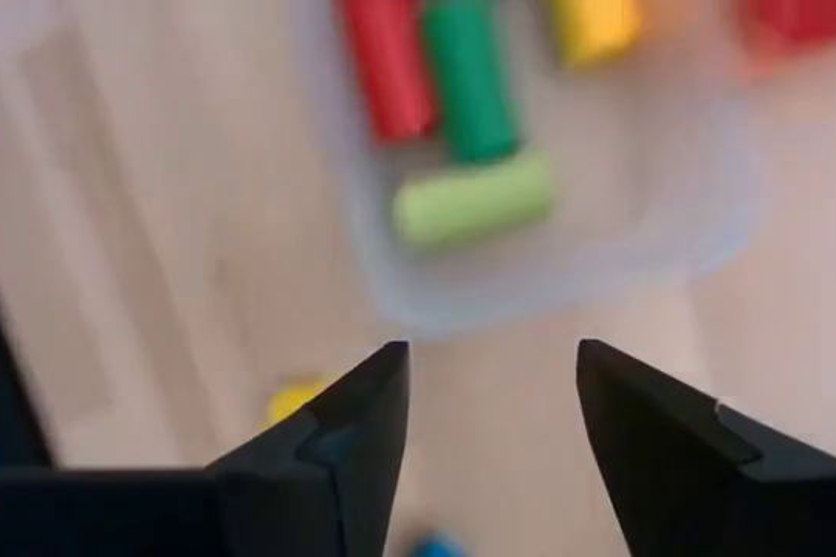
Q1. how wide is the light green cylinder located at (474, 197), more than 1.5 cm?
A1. yes

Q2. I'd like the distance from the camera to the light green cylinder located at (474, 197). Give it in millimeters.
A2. approximately 195 mm

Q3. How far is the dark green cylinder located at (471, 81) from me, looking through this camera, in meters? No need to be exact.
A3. approximately 0.19 m

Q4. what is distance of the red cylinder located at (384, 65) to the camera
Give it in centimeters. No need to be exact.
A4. approximately 19 cm

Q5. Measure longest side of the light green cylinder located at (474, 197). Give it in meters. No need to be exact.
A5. approximately 0.06 m

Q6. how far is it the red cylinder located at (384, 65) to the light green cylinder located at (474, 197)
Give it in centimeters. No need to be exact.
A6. approximately 6 cm

